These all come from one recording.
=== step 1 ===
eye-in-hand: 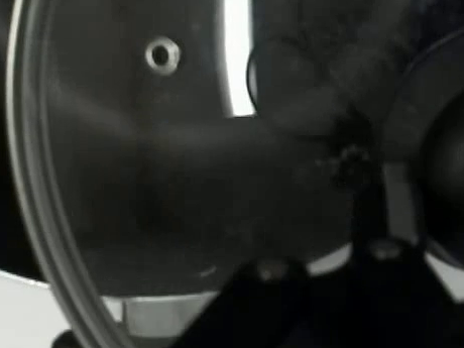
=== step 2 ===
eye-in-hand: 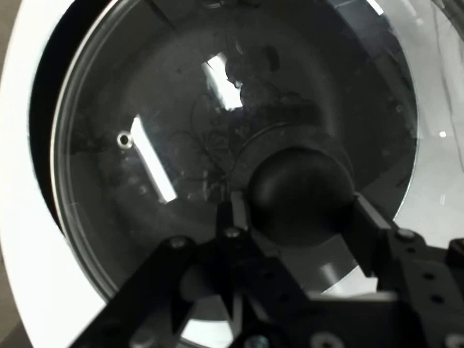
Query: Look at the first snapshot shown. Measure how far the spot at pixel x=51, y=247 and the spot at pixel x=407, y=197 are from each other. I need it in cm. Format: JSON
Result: {"value_cm": 10.9}
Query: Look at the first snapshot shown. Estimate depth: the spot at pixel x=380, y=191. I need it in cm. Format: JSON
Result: {"value_cm": 15.1}
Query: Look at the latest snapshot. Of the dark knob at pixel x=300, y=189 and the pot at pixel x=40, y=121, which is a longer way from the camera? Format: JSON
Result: {"value": "pot"}
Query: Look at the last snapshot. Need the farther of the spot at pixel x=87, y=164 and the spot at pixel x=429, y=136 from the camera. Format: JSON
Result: {"value": "spot at pixel x=429, y=136"}
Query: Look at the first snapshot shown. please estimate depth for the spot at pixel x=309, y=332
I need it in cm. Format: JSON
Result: {"value_cm": 11.5}
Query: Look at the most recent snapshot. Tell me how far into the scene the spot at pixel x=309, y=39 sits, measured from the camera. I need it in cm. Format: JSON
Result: {"value_cm": 21.0}
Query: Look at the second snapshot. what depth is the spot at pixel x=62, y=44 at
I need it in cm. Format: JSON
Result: {"value_cm": 19.3}
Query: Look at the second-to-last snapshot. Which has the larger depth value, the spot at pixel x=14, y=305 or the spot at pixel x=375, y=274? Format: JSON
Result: {"value": "spot at pixel x=14, y=305"}
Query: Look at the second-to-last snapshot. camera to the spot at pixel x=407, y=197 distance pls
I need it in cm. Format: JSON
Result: {"value_cm": 14.4}
